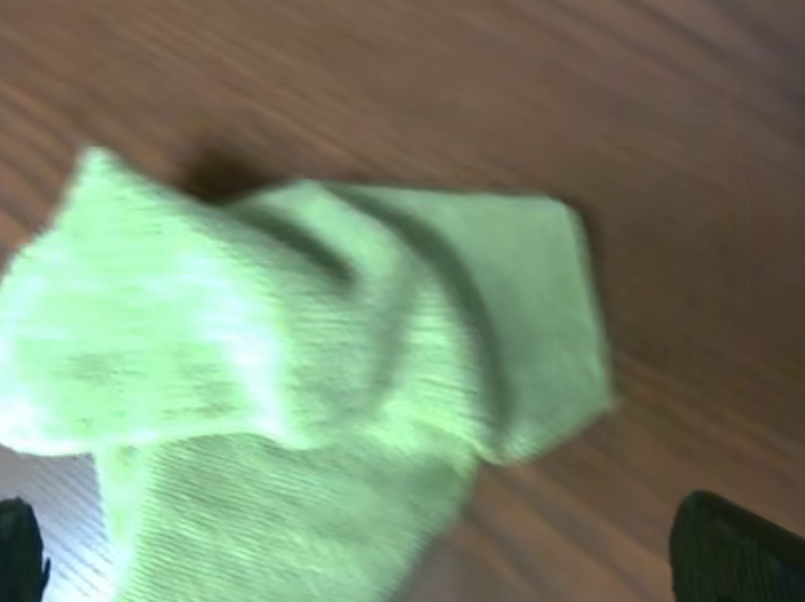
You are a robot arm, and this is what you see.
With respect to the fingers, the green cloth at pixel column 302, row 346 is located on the left.
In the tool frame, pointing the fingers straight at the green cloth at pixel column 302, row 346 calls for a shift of 1.4 cm to the left and 2.8 cm down.
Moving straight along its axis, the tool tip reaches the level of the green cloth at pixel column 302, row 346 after 11.8 cm.
